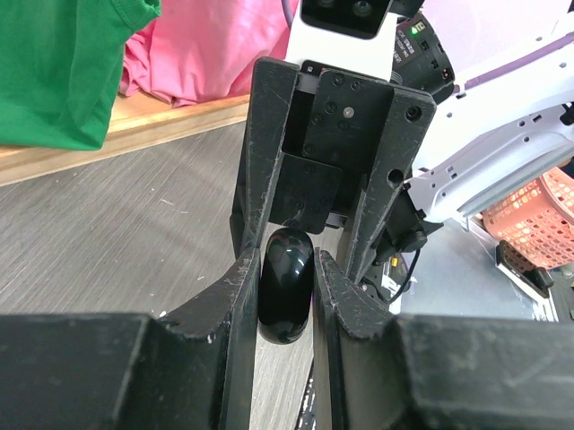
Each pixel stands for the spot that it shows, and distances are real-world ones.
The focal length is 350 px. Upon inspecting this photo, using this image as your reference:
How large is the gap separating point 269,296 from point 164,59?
0.543 metres

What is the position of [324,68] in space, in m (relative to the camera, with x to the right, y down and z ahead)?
(0.019, -0.078, 0.184)

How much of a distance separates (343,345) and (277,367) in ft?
1.285

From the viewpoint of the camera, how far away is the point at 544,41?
0.971 feet

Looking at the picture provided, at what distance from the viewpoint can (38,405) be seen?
0.030 meters

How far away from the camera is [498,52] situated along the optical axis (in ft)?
2.025

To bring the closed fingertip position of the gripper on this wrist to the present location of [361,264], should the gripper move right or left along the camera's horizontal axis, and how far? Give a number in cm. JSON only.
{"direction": "right", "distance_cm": 3.7}

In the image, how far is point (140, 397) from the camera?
0.123ft

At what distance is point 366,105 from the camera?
0.185 m

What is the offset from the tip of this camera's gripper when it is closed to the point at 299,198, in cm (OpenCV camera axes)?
(0.9, -2.8, 6.6)

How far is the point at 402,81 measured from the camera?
0.244 meters

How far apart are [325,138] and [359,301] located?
0.410 feet

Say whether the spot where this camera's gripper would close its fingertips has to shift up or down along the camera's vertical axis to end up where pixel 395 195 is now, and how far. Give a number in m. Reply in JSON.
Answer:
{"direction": "up", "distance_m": 0.027}

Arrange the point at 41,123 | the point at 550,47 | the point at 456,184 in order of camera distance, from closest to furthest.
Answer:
the point at 550,47 → the point at 41,123 → the point at 456,184

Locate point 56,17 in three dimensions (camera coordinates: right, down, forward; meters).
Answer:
(-0.214, -0.184, 0.322)

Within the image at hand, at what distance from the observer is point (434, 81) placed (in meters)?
0.252

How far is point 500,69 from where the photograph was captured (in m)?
0.303

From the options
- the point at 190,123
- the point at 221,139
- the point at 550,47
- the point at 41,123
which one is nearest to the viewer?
the point at 550,47

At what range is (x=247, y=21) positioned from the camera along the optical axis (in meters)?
0.463

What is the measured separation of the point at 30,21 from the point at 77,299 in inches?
11.90

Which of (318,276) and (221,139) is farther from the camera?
(221,139)

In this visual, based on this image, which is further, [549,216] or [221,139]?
[549,216]

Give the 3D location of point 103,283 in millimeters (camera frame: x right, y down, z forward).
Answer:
(-196, 72, 373)

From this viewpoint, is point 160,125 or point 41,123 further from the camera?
point 160,125

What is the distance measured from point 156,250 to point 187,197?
9.4 cm

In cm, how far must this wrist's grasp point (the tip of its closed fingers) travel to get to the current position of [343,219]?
8.3

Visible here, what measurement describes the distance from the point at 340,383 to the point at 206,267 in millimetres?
396
